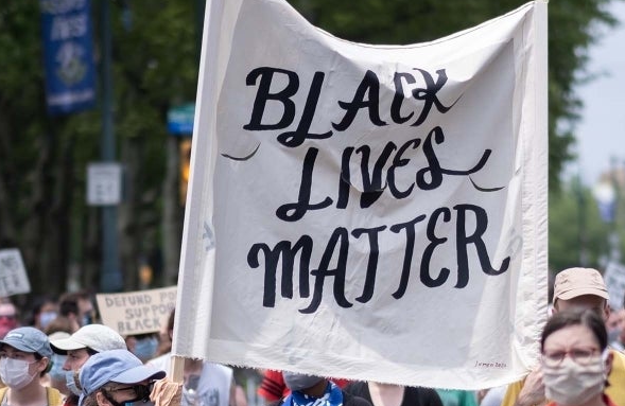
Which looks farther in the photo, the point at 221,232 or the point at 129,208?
the point at 129,208

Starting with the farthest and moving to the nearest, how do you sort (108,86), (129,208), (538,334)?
(129,208), (108,86), (538,334)

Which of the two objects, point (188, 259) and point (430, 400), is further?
point (430, 400)

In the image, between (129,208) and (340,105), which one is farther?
(129,208)

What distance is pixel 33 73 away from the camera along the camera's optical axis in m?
28.6

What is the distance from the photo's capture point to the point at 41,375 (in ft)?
27.1

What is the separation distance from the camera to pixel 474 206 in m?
6.42

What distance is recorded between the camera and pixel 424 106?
21.6 feet

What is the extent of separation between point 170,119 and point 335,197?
1781 centimetres

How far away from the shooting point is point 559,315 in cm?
483

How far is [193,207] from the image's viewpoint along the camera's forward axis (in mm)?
6266

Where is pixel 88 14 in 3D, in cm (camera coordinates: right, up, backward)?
(-293, 247, -2258)

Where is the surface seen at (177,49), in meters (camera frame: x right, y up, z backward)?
(-2.17, 2.48, -27.82)

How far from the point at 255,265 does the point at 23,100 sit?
2844 centimetres

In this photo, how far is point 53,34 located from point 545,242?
58.1 ft

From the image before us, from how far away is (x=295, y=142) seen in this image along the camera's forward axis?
21.6 ft

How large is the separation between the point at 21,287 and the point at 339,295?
1158 cm

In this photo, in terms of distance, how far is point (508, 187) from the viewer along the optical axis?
6.40 metres

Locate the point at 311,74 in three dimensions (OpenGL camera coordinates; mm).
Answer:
(-4, 491, -6576)

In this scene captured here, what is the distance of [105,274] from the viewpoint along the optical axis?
23904 mm

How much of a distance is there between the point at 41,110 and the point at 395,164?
2695 centimetres

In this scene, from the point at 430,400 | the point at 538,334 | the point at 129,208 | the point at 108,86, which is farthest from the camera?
the point at 129,208

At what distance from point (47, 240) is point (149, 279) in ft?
29.8
